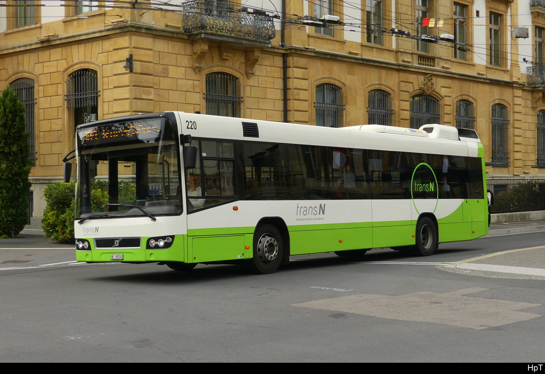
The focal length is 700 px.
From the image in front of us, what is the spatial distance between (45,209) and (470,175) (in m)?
12.3

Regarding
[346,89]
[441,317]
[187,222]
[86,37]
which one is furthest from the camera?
[346,89]

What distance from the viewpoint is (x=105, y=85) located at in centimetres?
2244

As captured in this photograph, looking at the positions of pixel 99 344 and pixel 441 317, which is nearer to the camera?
pixel 99 344

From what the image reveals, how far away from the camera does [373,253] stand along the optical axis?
59.1 feet

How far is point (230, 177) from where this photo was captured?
1213 cm

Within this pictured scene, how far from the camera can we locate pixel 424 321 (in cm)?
805

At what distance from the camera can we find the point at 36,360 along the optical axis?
20.0ft

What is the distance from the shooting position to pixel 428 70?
31781 mm

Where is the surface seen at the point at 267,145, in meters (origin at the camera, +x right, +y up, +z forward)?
(-0.09, 0.77, 12.89)

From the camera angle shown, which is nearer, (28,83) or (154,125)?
(154,125)

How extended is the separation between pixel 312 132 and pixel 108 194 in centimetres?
419

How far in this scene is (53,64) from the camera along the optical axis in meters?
24.1

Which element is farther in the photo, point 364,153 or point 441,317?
point 364,153

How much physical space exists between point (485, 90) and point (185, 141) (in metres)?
27.4

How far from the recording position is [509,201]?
105ft

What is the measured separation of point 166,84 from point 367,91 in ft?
32.8

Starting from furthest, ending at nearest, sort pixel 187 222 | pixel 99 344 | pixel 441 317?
pixel 187 222 → pixel 441 317 → pixel 99 344

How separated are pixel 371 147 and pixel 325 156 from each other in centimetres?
166

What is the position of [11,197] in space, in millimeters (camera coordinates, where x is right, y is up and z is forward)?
(-8422, -352, 22500)

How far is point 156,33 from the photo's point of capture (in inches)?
871

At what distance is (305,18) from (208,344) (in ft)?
63.8

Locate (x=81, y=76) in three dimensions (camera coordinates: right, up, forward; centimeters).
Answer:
(-643, 373, 2344)
